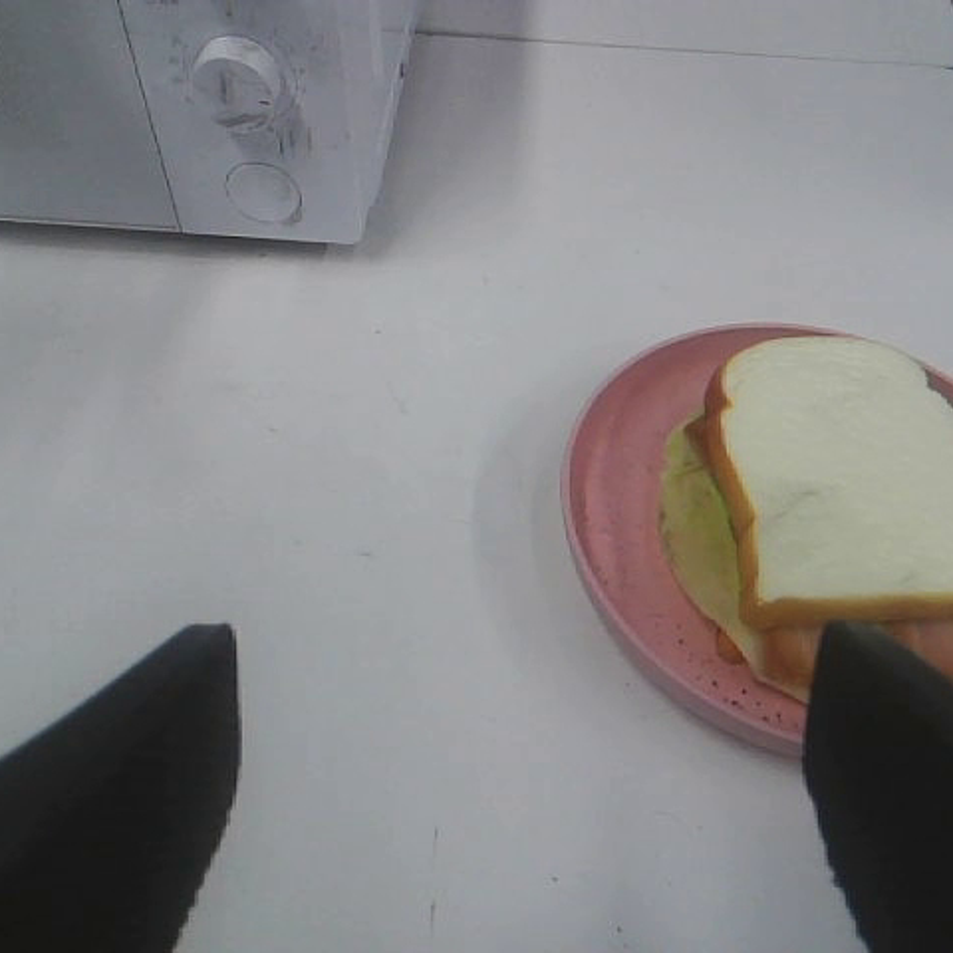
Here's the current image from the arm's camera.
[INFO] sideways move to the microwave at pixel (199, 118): 14.2 cm left
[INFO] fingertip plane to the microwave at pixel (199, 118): 38.3 cm
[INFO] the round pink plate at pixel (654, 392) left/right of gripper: Right
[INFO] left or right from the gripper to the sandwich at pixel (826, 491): Right
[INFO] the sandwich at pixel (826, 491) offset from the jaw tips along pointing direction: 25.0 cm
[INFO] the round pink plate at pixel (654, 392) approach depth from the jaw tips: 33.3 cm
